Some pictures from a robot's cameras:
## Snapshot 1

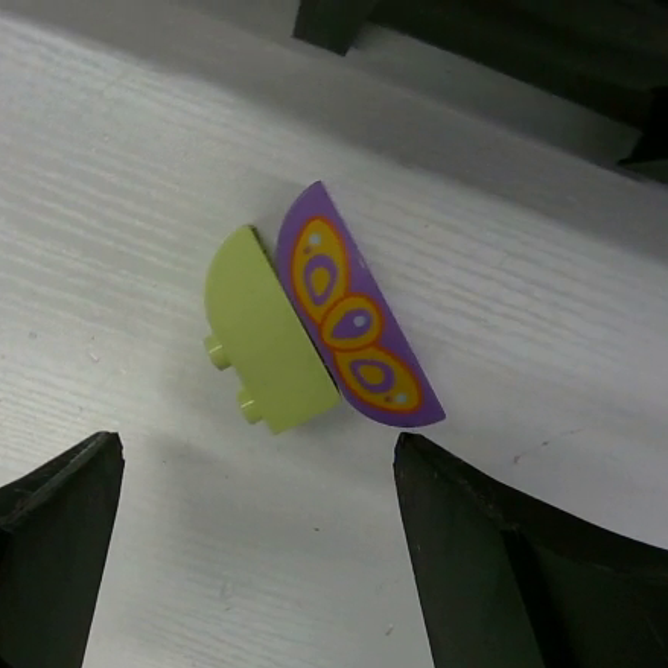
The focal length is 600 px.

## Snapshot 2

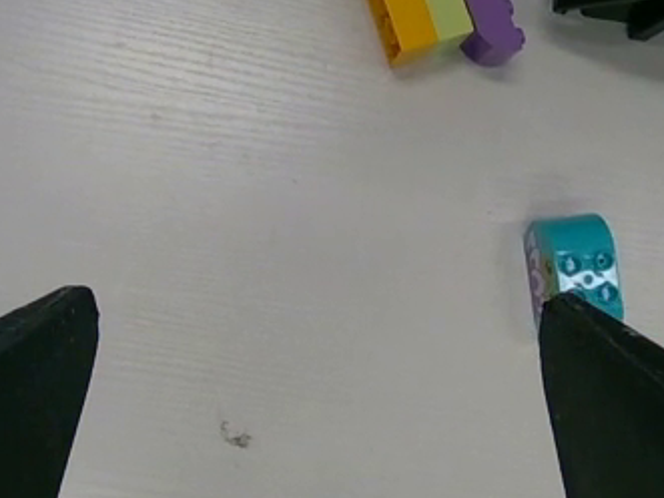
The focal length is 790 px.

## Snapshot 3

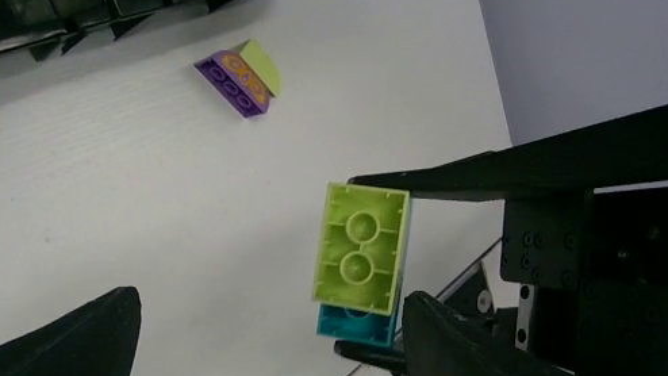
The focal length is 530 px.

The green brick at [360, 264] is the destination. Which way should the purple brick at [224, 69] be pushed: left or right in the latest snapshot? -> right
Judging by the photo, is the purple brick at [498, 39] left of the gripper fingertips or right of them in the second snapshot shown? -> right
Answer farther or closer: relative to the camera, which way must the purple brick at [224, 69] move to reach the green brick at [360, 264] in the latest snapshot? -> closer
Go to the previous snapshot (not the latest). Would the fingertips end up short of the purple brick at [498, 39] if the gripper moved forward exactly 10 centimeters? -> Yes.
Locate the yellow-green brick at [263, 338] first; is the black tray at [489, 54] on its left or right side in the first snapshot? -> right
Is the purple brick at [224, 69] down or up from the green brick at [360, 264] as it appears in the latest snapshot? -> up
